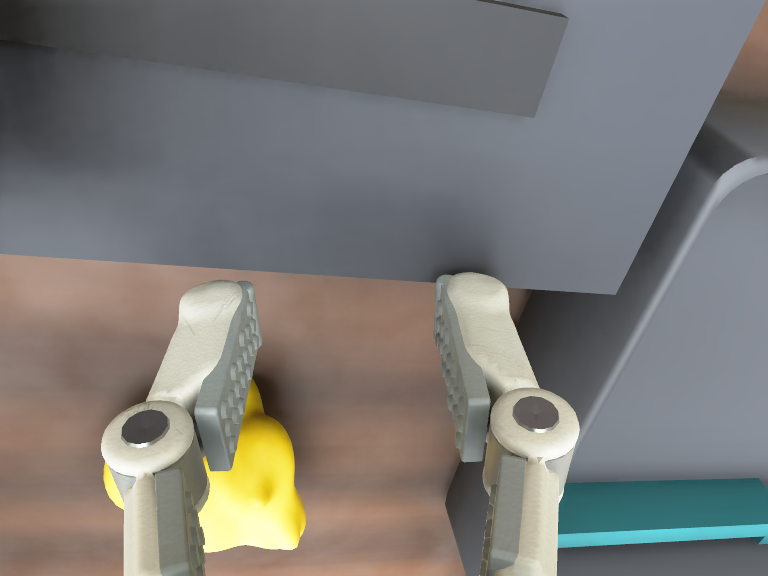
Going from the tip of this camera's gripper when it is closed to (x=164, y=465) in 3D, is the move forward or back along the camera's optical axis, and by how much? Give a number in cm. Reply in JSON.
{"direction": "back", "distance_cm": 3.1}

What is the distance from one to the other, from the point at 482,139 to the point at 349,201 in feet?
0.084

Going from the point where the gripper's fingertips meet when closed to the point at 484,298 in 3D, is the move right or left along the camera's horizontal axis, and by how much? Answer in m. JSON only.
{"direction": "right", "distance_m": 0.025}

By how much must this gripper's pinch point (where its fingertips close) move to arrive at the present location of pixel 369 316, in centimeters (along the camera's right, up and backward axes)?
(0.3, 0.1, -7.6)

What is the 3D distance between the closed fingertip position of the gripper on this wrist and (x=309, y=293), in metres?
0.068

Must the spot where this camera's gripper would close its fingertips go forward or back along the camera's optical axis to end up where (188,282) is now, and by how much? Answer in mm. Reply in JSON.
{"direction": "forward", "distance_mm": 56}

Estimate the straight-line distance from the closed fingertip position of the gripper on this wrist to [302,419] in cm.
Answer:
10.6

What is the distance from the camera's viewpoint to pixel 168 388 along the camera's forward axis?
0.099 metres

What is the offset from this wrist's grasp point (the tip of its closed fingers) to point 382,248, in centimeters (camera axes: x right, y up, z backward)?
(0.7, 1.7, -0.1)

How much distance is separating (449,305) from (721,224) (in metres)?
0.121

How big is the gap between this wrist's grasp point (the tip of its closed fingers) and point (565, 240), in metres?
0.048

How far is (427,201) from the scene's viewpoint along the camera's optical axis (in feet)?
0.381

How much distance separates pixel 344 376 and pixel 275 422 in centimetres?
3.2

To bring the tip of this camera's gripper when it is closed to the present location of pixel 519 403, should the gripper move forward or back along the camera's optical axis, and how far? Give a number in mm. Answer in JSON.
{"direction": "back", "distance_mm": 25}

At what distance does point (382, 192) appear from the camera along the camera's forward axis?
0.372 ft

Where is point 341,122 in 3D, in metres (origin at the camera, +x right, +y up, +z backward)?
(-0.007, 0.027, -0.104)

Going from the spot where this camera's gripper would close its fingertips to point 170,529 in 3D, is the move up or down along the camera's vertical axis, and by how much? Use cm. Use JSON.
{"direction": "down", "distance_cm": 2.1}

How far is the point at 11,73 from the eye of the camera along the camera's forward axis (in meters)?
0.091

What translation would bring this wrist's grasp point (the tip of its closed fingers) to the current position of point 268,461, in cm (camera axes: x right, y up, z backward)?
(-2.5, -3.8, -5.6)

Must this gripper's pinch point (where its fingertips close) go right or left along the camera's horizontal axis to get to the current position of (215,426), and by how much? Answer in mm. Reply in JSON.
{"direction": "left", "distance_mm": 19}
